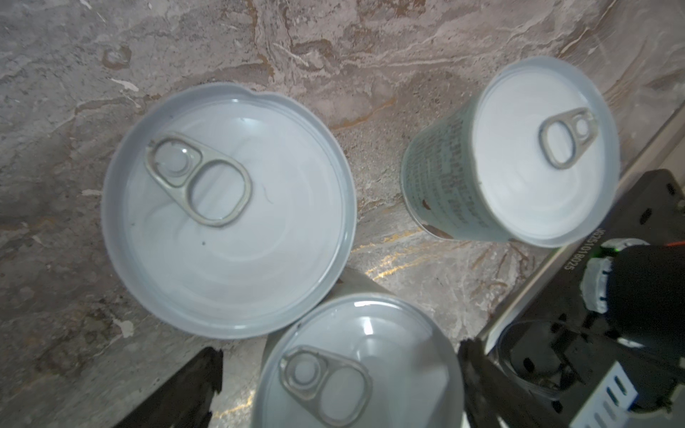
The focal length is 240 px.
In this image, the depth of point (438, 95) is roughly 6.3 inches.
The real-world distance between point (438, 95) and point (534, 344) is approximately 6.6 inches.
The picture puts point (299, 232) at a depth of 3.1 inches.
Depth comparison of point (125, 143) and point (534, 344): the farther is point (534, 344).
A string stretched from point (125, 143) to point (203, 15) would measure 4.2 inches.
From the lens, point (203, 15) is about 5.3 inches away.
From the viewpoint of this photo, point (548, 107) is 4.0 inches away.
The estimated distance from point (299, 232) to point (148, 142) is 2.1 inches.
